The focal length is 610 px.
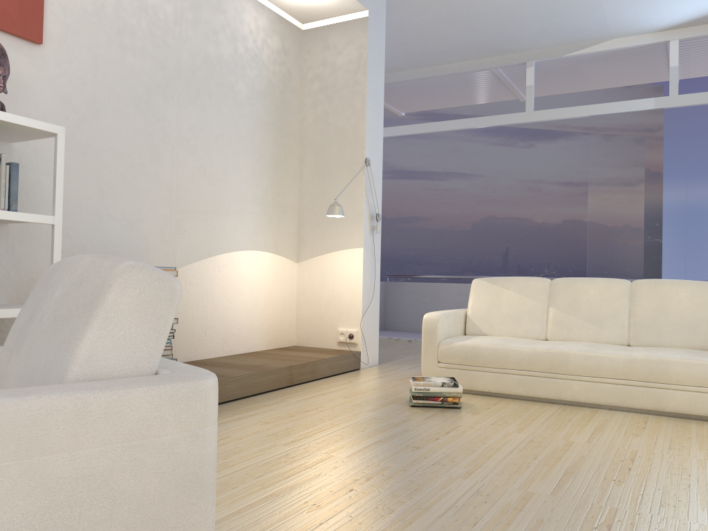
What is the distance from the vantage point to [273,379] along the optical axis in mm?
4330

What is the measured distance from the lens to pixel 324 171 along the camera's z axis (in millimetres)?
5708

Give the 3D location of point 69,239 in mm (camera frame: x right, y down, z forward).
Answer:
(-1719, -157, 3704)

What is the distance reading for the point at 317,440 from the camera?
10.0 ft

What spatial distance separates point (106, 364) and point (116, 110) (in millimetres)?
3074

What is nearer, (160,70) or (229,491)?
(229,491)

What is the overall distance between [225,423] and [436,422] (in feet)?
3.89

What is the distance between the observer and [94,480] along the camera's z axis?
1209 mm

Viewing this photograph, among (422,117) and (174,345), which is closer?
(174,345)

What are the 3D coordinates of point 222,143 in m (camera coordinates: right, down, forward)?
(-1.05, -0.97, 4.89)

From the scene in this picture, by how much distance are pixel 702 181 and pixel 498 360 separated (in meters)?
3.80

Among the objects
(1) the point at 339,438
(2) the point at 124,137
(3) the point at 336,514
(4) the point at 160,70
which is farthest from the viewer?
(4) the point at 160,70

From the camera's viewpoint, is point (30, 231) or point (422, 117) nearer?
point (30, 231)

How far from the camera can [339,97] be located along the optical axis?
5654mm

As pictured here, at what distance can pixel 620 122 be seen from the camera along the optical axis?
6896 mm

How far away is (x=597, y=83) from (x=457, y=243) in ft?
15.6

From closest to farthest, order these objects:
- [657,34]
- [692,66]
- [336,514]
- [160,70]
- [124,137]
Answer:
[336,514] < [124,137] < [160,70] < [657,34] < [692,66]

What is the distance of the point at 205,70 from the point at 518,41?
4.00 meters

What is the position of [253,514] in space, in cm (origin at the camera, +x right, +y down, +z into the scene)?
(-34, 85, 209)

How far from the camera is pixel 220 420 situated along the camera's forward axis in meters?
3.43

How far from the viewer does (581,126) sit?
1340cm

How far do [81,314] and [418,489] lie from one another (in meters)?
1.51

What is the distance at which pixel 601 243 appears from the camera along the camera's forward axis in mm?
6959
